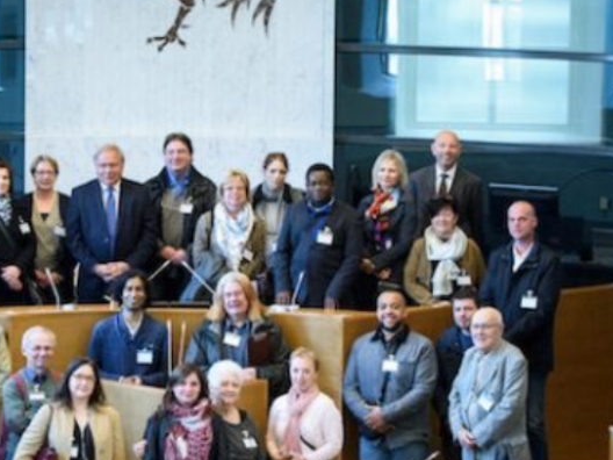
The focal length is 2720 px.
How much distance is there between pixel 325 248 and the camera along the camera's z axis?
14494mm

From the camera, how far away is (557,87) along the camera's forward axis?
17.5 m

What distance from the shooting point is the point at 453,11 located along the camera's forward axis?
1767 cm

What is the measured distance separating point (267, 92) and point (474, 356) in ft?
14.7

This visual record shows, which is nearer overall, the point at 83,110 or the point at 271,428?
the point at 271,428

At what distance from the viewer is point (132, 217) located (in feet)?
48.2

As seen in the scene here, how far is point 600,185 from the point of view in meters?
17.2

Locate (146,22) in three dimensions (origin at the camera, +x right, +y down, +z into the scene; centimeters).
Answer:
(-104, -135, 1771)

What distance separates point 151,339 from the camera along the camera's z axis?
1386 centimetres

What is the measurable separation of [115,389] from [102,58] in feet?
15.2

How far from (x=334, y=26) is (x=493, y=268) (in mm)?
3532

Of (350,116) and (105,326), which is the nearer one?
(105,326)

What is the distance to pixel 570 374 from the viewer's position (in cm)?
1583

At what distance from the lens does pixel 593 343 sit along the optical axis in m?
16.0

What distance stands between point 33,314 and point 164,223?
1131mm

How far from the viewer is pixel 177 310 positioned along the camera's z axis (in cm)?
1419

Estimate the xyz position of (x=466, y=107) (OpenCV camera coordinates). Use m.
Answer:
(1.03, -0.79, 17.64)

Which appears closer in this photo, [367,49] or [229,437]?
[229,437]

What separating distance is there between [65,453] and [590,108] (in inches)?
219

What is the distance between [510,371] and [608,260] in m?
3.63

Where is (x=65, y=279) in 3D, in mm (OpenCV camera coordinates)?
(-1331, 273, 15004)
